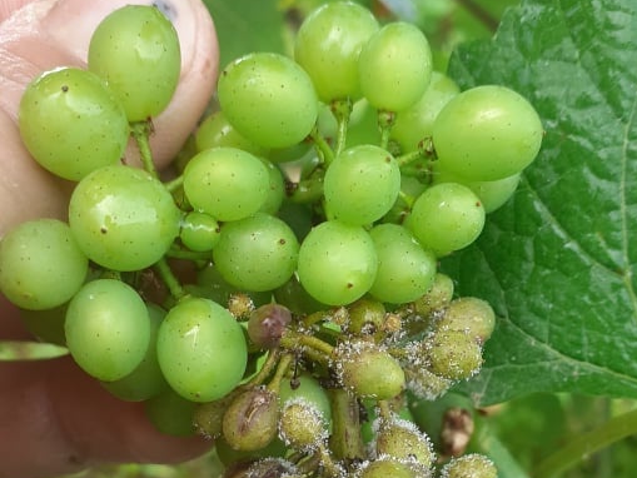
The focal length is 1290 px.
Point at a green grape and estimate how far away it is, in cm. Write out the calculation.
Position in the image: (137, 59)
Endpoints: (124, 5), (152, 115)
Apparent span = √((152 - 124)² + (115 - 5)²) = 114 px
Actual span ≈ 1.3 cm
Distance from the camera = focal length × actual span / apparent span = 1290 × 1.3 / 114 = 14.7 cm
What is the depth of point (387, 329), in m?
0.15
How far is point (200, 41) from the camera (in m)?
0.17
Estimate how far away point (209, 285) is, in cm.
15.5
